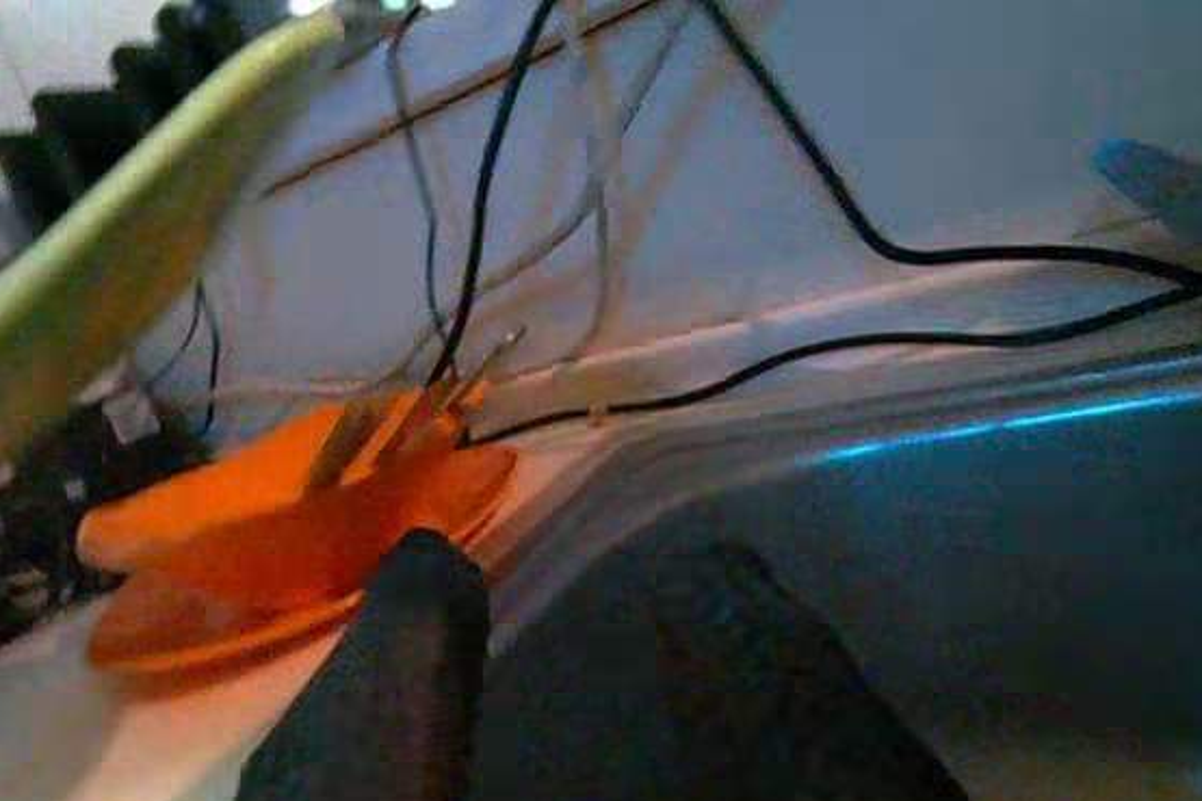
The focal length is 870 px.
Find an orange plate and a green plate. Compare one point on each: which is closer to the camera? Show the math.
Orange plate: at (159, 626), depth ≈ 38.0 cm
Green plate: at (1, 373), depth ≈ 9.9 cm
Comparison: 9.9 < 38.0
Closer: green plate
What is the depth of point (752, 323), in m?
0.449
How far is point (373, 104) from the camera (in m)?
0.477
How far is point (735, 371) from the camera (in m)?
0.455
